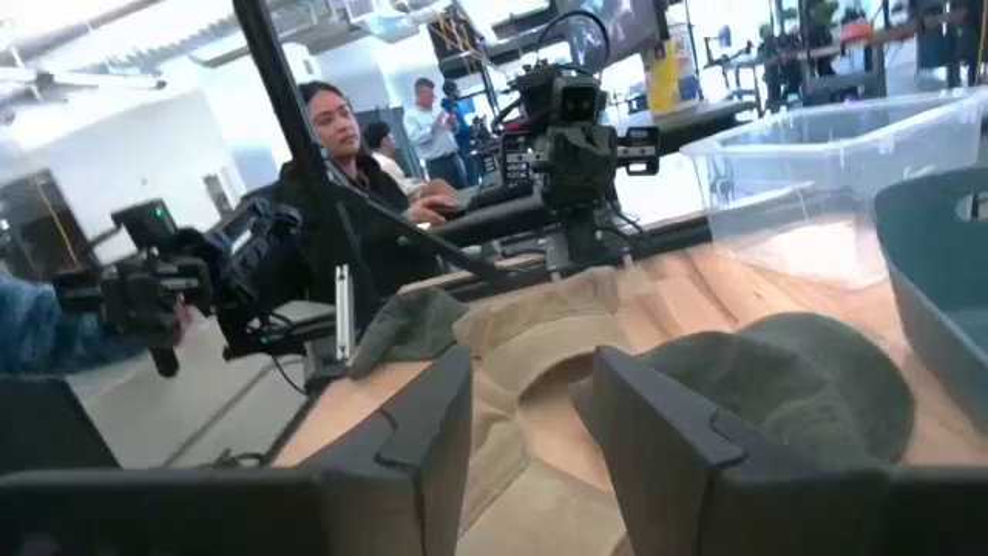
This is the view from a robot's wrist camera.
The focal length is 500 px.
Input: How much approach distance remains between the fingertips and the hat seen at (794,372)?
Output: 187 millimetres.
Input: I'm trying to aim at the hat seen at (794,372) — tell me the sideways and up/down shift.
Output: Right: 186 millimetres; down: 114 millimetres.
